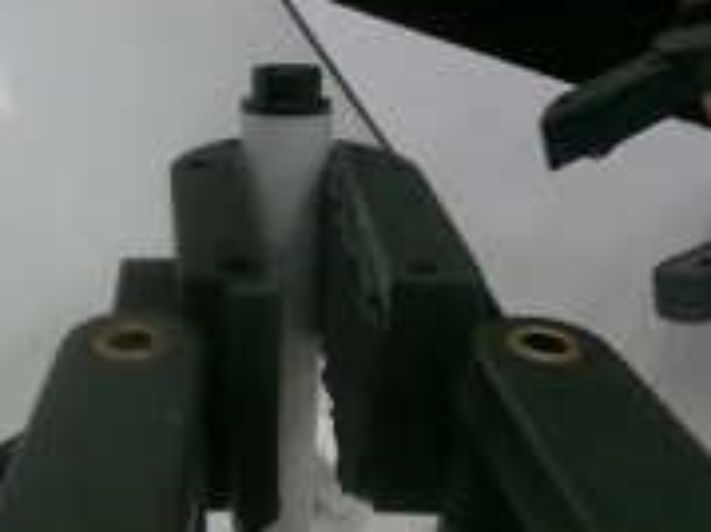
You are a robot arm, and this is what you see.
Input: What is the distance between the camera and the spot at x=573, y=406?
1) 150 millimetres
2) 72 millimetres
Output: 2
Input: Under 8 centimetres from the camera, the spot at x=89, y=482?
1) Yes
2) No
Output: 1
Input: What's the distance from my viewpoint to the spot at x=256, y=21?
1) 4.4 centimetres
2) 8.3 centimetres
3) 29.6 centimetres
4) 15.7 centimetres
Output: 3
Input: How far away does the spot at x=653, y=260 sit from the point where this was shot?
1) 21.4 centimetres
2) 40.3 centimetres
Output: 2
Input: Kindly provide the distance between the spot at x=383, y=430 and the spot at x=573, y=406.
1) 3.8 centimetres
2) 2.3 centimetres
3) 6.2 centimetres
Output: 2
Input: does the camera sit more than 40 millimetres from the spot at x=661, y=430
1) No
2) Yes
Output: 2
